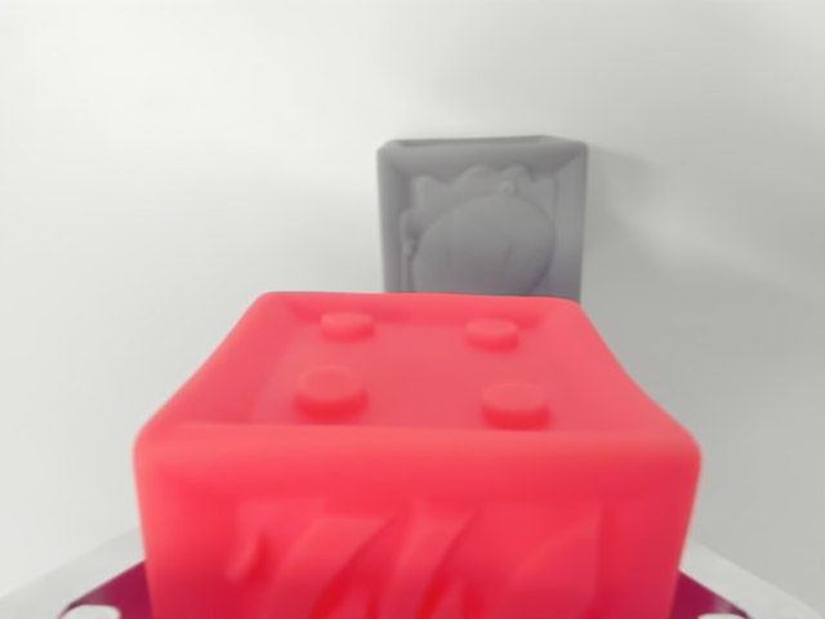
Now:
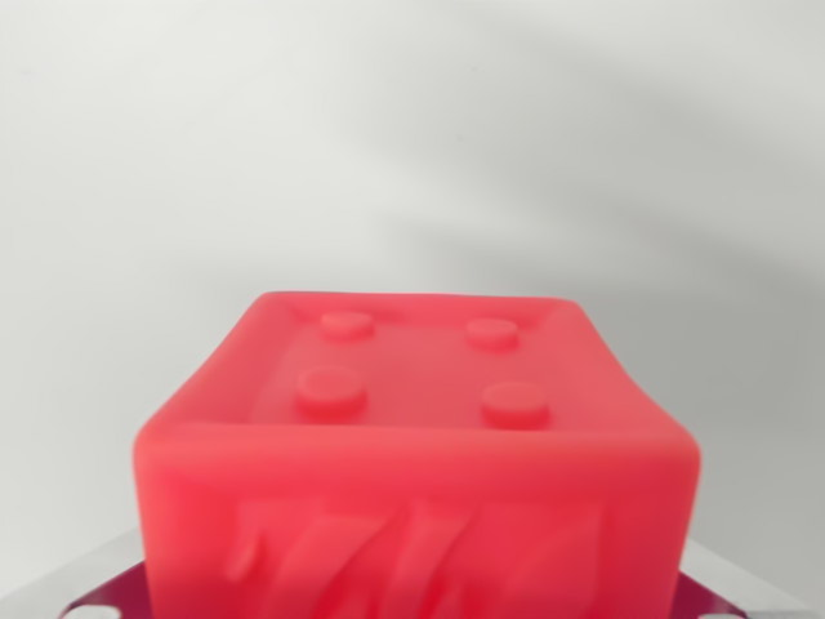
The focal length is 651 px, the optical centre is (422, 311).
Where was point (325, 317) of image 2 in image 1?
moved
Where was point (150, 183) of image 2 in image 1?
out of view
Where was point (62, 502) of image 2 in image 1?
out of view
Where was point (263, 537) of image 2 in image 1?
moved
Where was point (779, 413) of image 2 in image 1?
out of view
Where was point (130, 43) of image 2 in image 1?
out of view
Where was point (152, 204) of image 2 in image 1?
out of view
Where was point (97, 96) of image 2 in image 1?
out of view
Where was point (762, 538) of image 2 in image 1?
out of view
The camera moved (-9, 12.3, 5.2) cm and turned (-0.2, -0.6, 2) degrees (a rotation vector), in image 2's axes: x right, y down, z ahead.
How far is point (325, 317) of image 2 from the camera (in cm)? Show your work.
Match in image 1: it moved, so can't triangulate
Depth by eye ≈ 9.4 cm
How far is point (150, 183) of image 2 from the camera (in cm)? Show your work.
Match in image 1: out of view, so can't triangulate
Depth by eye ≈ 20.7 cm
